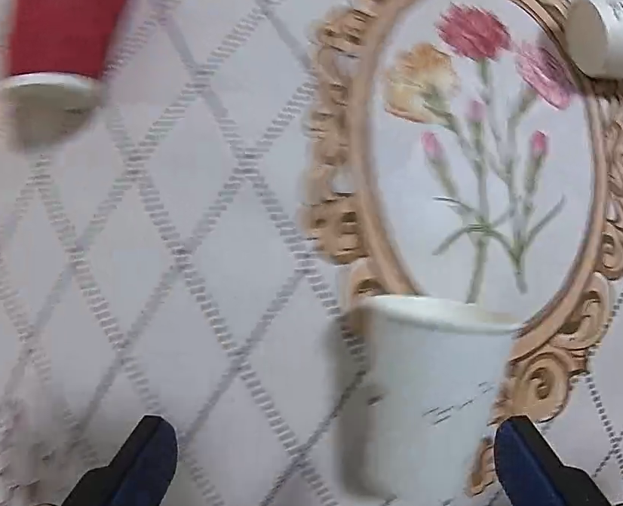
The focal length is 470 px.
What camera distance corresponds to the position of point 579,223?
263 mm

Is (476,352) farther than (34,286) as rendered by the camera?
No

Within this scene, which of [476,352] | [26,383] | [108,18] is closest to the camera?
[476,352]

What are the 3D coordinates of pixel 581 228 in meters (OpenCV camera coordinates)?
(0.174, -0.019, 0.263)

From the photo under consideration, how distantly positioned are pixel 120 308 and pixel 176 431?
0.08m

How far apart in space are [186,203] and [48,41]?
0.441ft

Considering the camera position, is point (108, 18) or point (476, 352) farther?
point (108, 18)

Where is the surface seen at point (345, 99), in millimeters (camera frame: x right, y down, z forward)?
(20, -95, 274)

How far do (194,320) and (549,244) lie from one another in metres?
0.22

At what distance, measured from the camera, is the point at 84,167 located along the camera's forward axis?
0.28 metres

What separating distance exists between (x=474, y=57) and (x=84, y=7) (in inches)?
9.71

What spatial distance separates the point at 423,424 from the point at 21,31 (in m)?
0.31

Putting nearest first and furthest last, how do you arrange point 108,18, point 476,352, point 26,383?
point 476,352, point 108,18, point 26,383

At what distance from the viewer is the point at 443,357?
181mm

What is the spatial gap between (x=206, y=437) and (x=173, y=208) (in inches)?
5.48

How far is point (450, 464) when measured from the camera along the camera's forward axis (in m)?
0.19

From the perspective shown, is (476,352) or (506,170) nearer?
(476,352)

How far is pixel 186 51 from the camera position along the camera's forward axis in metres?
0.28

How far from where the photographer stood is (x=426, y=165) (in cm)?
26.9

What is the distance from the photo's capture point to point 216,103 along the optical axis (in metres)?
0.28

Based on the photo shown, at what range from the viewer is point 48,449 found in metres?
0.26

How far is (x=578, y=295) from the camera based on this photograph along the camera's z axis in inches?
10.18

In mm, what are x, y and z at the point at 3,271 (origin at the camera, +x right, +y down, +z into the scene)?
(-215, 8, 271)
